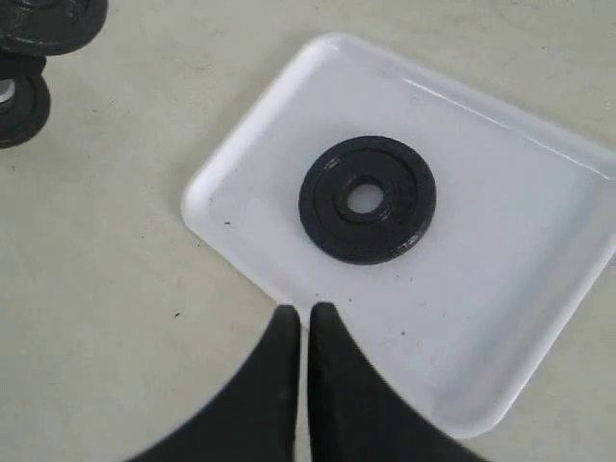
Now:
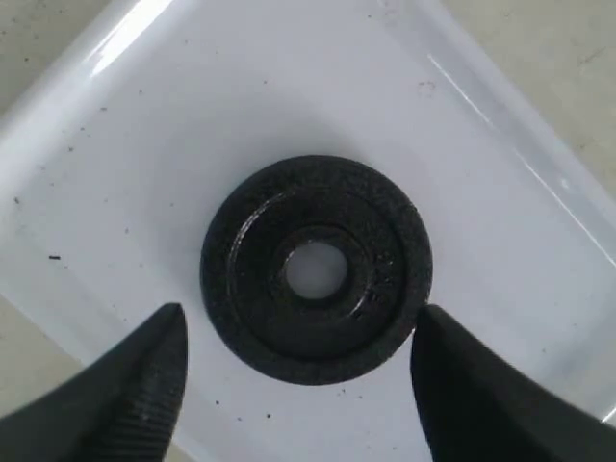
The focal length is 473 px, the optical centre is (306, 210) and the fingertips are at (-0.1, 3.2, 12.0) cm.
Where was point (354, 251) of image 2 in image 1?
[383, 181]
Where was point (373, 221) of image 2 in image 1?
[393, 164]
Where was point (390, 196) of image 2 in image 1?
[399, 148]
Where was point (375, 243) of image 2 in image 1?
[396, 175]
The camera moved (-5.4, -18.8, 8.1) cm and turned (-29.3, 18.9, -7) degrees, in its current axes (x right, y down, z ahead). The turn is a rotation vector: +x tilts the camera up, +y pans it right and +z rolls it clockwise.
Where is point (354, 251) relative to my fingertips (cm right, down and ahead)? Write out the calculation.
In image 1: (383, 181)
Lens distortion: small
Corrected for the turn = (383, 181) rotated by (29.3, -18.9, 7) degrees = (243, -95)
Shift in y = -95 − 251 = -346 px
Pixels from centre = -95 − 210 = -305 px
Depth = (focal length × move down − pixels from centre × move ahead) ÷ shift = (473 × (-18.8) − (-305) × 8.1) ÷ (-346) = (-8892.4 − (-2470.5)) ÷ (-346) = -6421.9 ÷ (-346) = 18.6 cm
Right of the camera = (x − centre x) × depth ÷ focal length = (354 − 306) × 18.6 ÷ 473 = 1.9 cm
Down from the camera = (y − centre y) × depth ÷ focal length = (251 − 210) × 18.6 ÷ 473 = 1.6 cm
From the fingertips = (right, down, depth) − fingertips = (1.9, 1.6, 18.6) − (-0.1, 3.2, 12.0) = (2.0, -1.6, 6.6) cm
If I closed now, would that point be between the fingertips? no
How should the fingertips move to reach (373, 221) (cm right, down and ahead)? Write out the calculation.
In image 1: (393, 164)
Lens distortion: small
Corrected for the turn = (393, 164) rotated by (29.3, -18.9, 7) degrees = (257, -115)
Shift in y = -115 − 221 = -336 px
Pixels from centre = -115 − 210 = -325 px
Depth = (focal length × move down − pixels from centre × move ahead) ÷ shift = (473 × (-18.8) − (-325) × 8.1) ÷ (-336) = (-8892.4 − (-2632.5)) ÷ (-336) = -6259.9 ÷ (-336) = 18.6 cm
Right of the camera = (x − centre x) × depth ÷ focal length = (373 − 306) × 18.6 ÷ 473 = 2.6 cm
Down from the camera = (y − centre y) × depth ÷ focal length = (221 − 210) × 18.6 ÷ 473 = 0.4 cm
From the fingertips = (right, down, depth) − fingertips = (2.6, 0.4, 18.6) − (-0.1, 3.2, 12.0) = (2.7, -2.8, 6.6) cm
If I closed now, would that point be between the fingertips? no
